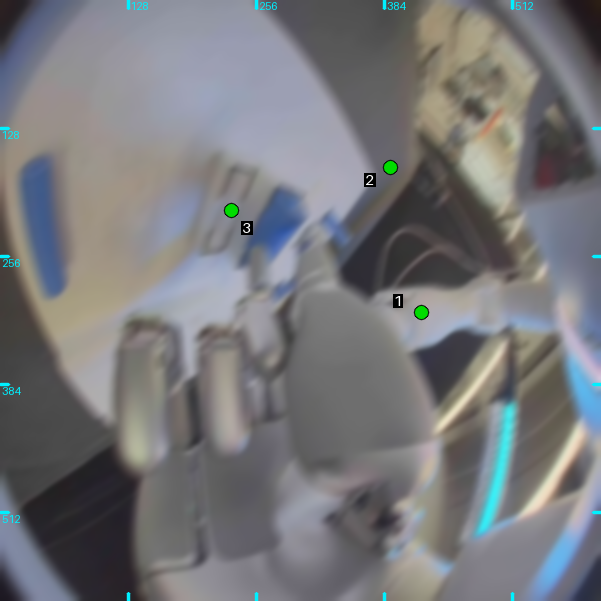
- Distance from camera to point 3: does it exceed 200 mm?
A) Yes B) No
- B
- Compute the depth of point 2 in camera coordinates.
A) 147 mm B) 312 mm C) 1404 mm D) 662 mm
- B
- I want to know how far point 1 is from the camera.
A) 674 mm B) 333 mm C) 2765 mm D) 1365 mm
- B
